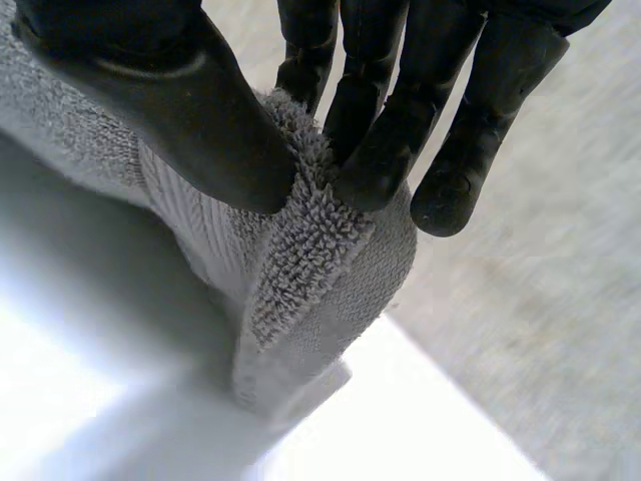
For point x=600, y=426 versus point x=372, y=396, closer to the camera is point x=372, y=396.
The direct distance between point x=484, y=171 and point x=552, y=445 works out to 57 centimetres.
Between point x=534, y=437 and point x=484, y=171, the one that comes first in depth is point x=484, y=171.
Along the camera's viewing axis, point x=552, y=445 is 52 centimetres out.
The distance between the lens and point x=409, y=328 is 59 centimetres.
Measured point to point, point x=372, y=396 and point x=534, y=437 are 28 centimetres apart.
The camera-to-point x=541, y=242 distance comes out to 52 centimetres.
